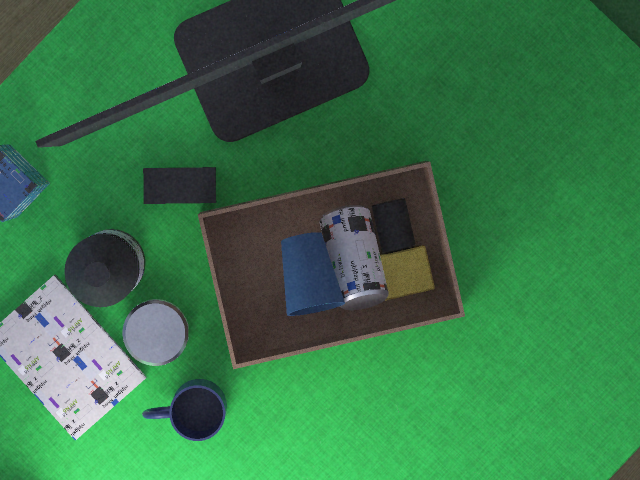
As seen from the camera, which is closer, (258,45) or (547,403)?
(258,45)

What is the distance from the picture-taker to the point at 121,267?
139.75 inches

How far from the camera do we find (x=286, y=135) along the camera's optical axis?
12.496ft

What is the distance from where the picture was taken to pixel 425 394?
12.544 ft

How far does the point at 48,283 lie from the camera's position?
12.442ft

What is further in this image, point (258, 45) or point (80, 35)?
point (80, 35)

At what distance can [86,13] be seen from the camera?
12.467 ft

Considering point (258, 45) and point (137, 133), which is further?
point (137, 133)

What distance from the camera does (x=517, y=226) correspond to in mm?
3817

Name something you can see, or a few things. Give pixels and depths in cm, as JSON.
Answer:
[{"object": "cylinder", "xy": [393, 225], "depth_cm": 376.7}, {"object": "bottle", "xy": [104, 267], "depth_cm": 350.1}]

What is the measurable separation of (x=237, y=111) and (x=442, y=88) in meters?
0.268

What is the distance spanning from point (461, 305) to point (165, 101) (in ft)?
1.550

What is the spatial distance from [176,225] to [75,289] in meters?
0.280

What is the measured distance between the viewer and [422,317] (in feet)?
12.381

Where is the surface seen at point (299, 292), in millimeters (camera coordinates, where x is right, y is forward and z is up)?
(-26, 3670, -66)

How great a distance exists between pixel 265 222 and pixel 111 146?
0.731ft

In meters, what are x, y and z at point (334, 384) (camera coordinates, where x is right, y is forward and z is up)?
(0.019, 3.821, -0.188)

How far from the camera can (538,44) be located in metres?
3.809
